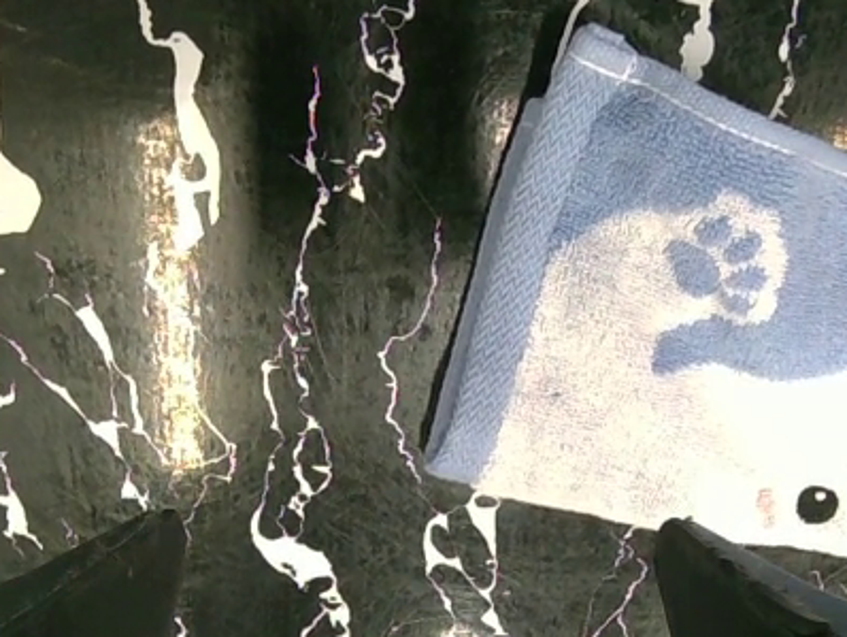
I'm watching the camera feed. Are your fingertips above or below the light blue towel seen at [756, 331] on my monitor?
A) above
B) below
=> B)
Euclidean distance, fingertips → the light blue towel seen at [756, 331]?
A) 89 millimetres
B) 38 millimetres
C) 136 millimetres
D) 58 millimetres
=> C)
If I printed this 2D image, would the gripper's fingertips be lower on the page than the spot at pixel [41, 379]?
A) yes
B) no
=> A)
